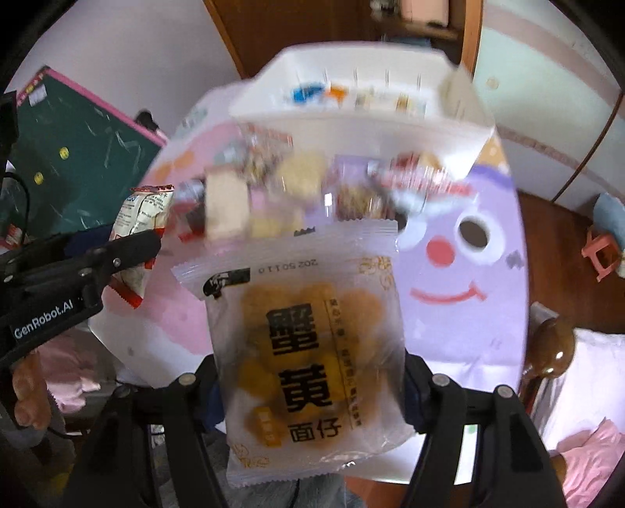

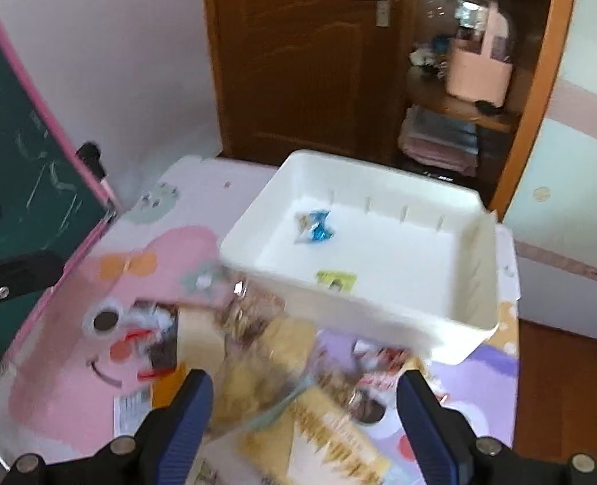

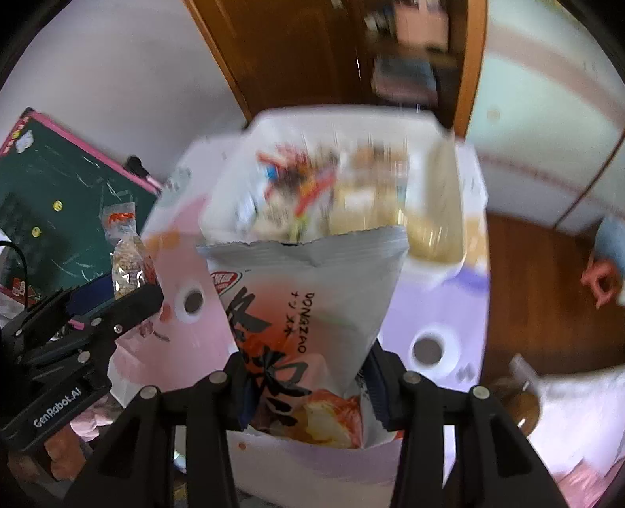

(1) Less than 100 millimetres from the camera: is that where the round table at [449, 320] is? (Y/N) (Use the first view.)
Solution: N
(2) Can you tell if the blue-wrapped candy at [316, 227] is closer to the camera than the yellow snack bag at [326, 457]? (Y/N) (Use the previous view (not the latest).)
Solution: N
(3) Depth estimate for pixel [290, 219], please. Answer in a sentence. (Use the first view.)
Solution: The z-distance from the camera to pixel [290, 219] is 239 millimetres.
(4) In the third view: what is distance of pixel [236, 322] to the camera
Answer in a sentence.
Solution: Measured from the camera, pixel [236, 322] is 81 millimetres away.
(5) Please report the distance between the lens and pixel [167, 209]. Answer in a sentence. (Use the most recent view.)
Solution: From where the picture was taken, pixel [167, 209] is about 462 millimetres away.
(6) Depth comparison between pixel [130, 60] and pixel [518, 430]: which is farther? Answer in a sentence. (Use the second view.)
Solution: For pixel [130, 60] versus pixel [518, 430], the deeper object is pixel [130, 60].
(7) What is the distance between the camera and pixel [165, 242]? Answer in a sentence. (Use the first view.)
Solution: In camera coordinates, pixel [165, 242] has a depth of 289 millimetres.
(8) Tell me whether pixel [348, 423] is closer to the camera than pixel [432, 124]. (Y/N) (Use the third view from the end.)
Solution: Y
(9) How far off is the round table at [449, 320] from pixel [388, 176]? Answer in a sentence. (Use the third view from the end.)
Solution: A string stretched from pixel [388, 176] to the round table at [449, 320] would measure 149 millimetres.
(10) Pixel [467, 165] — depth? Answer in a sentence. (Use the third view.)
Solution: The estimated depth of pixel [467, 165] from the camera is 347 millimetres.
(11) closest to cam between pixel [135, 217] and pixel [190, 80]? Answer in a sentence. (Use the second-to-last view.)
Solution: Measured from the camera, the closer of pixel [135, 217] and pixel [190, 80] is pixel [135, 217].
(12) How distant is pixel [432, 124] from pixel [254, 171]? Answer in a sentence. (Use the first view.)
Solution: The segment joining pixel [254, 171] and pixel [432, 124] has a length of 195 millimetres.
